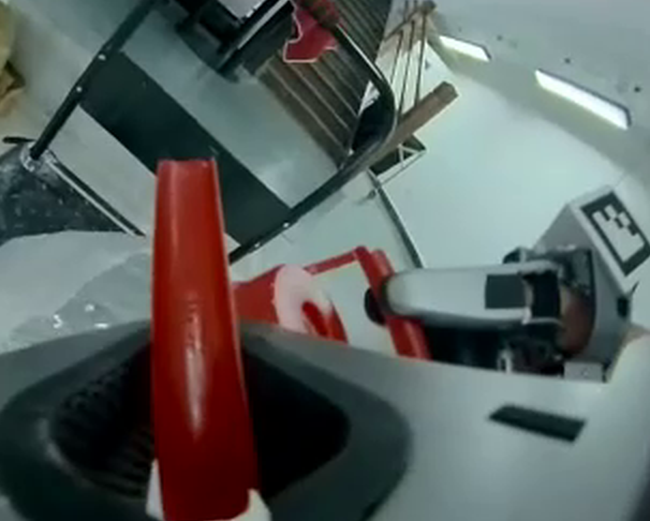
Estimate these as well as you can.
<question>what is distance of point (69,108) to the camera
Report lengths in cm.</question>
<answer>42.2 centimeters</answer>
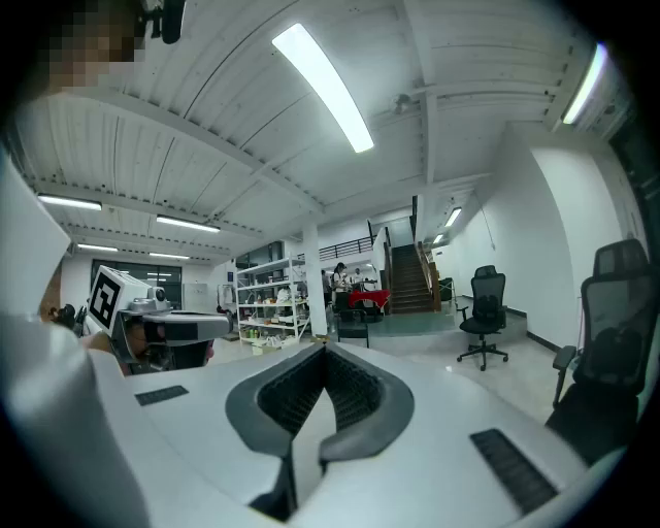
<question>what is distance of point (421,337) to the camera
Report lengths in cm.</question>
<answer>213.1 centimeters</answer>
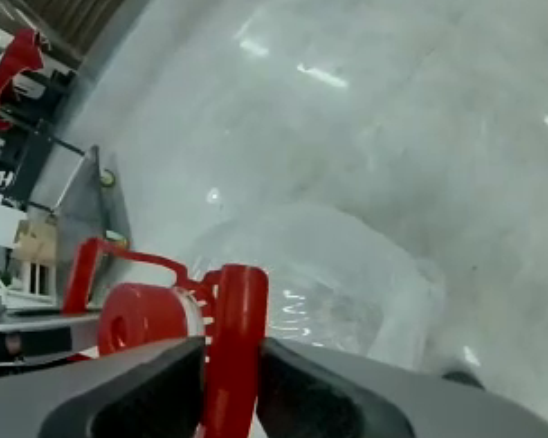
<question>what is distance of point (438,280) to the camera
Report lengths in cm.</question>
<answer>48.9 centimeters</answer>
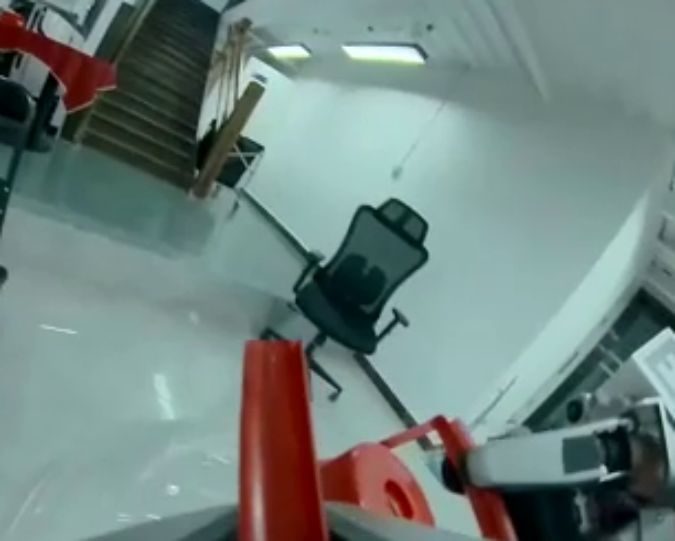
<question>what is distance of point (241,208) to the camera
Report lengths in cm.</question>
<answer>412.2 centimeters</answer>
